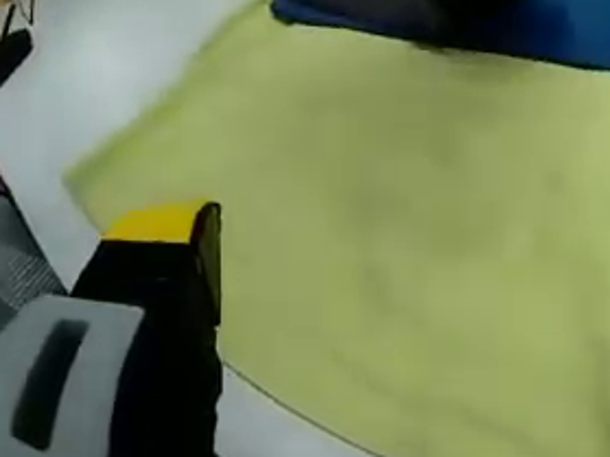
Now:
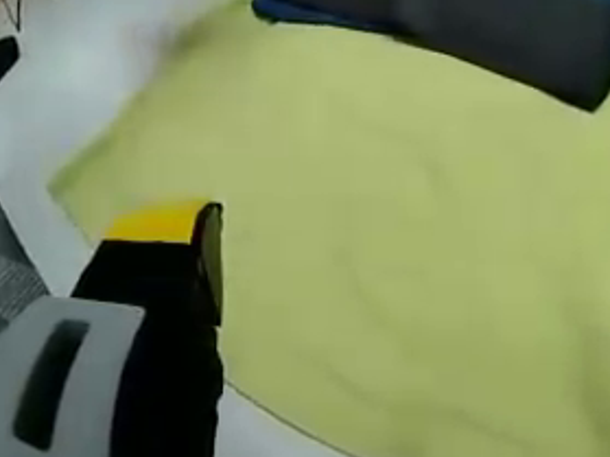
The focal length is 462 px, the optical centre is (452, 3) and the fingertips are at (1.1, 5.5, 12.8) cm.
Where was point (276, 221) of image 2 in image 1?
[290, 216]
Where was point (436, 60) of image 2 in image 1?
[452, 61]
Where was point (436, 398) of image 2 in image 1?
[444, 390]
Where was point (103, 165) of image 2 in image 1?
[118, 158]
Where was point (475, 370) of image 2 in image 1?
[482, 364]
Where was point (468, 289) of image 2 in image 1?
[478, 285]
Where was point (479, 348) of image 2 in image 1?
[487, 343]
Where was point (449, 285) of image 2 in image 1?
[459, 281]
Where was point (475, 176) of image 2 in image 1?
[488, 175]
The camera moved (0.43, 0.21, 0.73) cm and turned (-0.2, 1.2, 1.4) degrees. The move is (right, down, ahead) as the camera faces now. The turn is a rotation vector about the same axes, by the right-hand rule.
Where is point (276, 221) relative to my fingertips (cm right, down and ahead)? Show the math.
Same point in image 1: (290, 216)
Lens distortion: too large to triangulate
Depth ≈ 19.8 cm
Right of the camera ≈ -8.7 cm
Down from the camera ≈ 10.8 cm
From the fingertips = (right, down, depth) − fingertips = (-8.7, 10.8, 19.8) − (1.1, 5.5, 12.8) = (-9.8, 5.3, 7.0) cm
Between the fingers? no
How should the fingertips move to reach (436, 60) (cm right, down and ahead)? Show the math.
Same point in image 1: (452, 61)
Lens distortion: small
With the camera's turn undone = (452, 61) rotated by (0.2, -1.2, -1.4) degrees = (444, 59)
Shift in x = 444 − 436 = 8 px, too small to triangulate
Depth ≈ 27.6 cm
Right of the camera = (x − centre x) × depth / focal length = (436 − 452) × 27.6 / 462 = -1.0 cm
Down from the camera = (y − centre y) × depth / focal length = (60 − 3) × 27.6 / 462 = 3.4 cm
From the fingertips = (right, down, depth) − fingertips = (-1.0, 3.4, 27.6) − (1.1, 5.5, 12.8) = (-2.1, -2.1, 14.8) cm
Between the fingers? no
